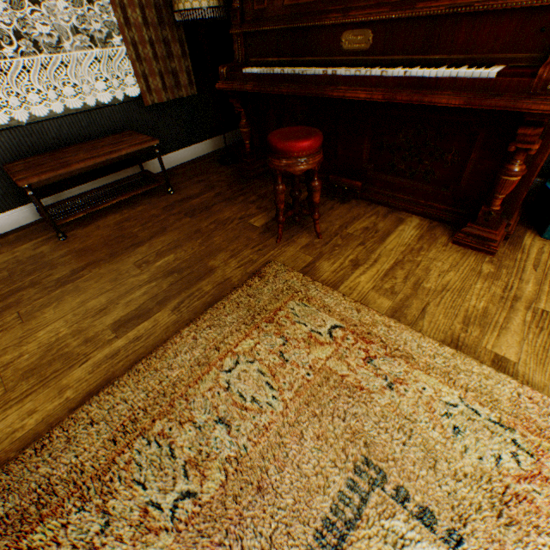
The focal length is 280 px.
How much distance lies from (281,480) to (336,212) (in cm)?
202

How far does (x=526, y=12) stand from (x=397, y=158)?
98 cm

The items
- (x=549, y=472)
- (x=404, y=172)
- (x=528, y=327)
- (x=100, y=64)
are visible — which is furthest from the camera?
(x=100, y=64)

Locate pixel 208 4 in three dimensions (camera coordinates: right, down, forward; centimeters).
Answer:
(-60, -244, 248)

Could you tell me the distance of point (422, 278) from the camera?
1770 mm

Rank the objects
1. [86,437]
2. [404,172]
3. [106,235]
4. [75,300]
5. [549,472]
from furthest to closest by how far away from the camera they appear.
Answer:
[106,235]
[404,172]
[75,300]
[86,437]
[549,472]

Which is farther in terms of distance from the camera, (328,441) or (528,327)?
(528,327)

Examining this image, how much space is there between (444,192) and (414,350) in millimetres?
1404

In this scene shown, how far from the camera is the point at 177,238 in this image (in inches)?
92.1

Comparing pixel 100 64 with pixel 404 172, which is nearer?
pixel 404 172

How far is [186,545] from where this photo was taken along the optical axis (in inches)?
35.1

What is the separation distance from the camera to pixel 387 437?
3.53 ft

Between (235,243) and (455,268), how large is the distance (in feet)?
5.15

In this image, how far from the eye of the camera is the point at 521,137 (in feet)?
4.94

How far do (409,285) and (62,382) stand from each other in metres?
2.02

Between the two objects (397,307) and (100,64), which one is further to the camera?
(100,64)

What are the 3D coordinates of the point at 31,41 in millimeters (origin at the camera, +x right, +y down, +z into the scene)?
(-2251, -2156, 2541)

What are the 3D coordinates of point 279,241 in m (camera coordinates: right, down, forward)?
(0.04, -0.27, 2.17)

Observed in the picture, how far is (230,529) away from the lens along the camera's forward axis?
3.01 feet

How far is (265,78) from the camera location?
223cm

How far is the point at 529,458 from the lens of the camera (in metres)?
1.00

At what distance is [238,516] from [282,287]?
44.2 inches

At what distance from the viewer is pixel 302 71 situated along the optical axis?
202 cm
